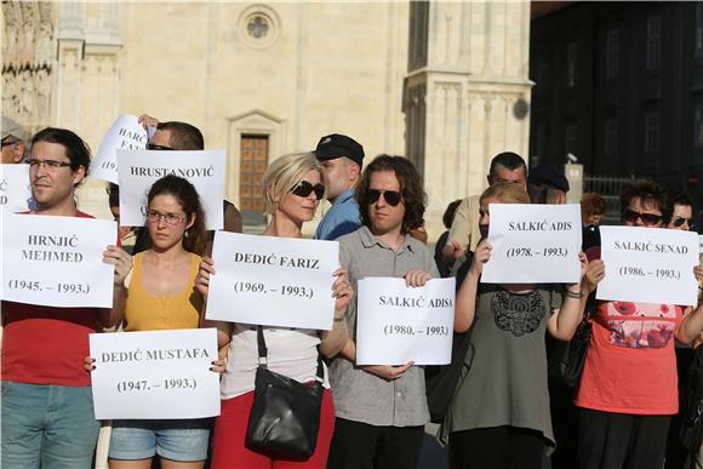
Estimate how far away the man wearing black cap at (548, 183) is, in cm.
729.3
